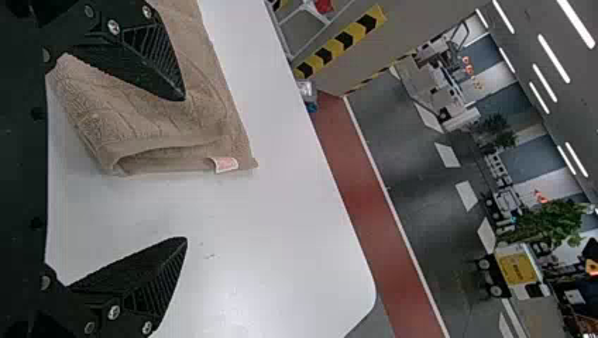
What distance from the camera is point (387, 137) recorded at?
385.8 centimetres

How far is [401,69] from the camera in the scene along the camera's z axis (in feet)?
21.554

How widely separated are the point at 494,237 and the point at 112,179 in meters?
8.224

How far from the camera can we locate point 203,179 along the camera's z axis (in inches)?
12.19

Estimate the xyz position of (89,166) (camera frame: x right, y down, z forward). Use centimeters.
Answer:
(-16.3, -0.1, 23.2)

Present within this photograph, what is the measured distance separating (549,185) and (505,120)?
10.336 ft

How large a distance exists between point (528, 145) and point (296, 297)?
1565.3 cm

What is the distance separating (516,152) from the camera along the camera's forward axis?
1301.7 cm

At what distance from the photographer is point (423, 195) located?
4.029m

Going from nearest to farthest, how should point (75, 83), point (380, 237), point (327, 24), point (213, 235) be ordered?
1. point (75, 83)
2. point (213, 235)
3. point (327, 24)
4. point (380, 237)

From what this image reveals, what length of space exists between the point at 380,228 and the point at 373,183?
46.5cm

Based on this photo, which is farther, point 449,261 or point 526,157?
point 526,157

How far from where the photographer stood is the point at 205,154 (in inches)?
12.47

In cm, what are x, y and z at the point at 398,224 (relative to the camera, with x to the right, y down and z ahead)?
(91.5, 55.1, 295.1)

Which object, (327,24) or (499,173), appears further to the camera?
(499,173)

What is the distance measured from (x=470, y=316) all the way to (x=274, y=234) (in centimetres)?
395.7

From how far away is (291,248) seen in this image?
36.2 cm

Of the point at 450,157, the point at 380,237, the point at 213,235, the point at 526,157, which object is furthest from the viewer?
the point at 526,157

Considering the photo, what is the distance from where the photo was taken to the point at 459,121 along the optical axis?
27.407 ft

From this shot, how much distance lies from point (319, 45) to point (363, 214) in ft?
4.431

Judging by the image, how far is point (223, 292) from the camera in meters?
0.271

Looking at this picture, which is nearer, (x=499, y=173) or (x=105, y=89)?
(x=105, y=89)

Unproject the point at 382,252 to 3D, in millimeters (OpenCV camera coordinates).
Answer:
(640, 688, 2467)
